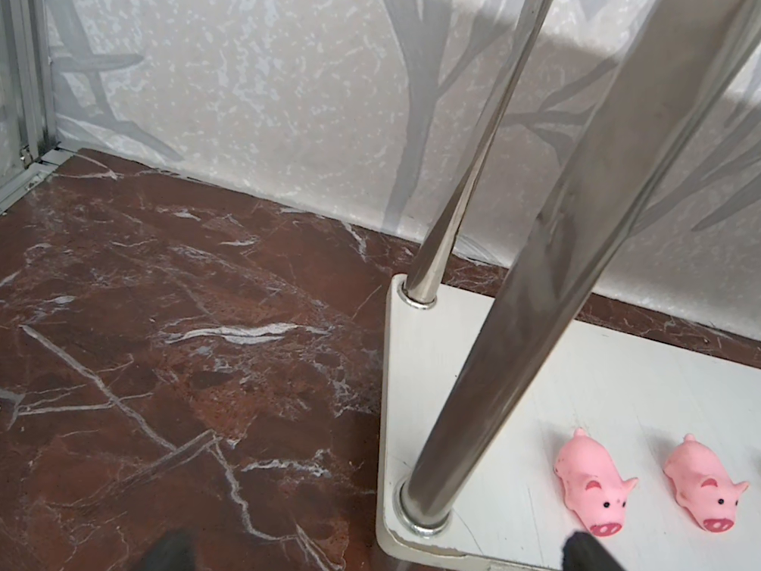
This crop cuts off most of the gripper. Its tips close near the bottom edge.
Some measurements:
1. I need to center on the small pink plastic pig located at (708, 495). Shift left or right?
right
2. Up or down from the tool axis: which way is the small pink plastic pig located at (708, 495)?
down
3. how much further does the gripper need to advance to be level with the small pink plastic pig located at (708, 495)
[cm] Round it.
14
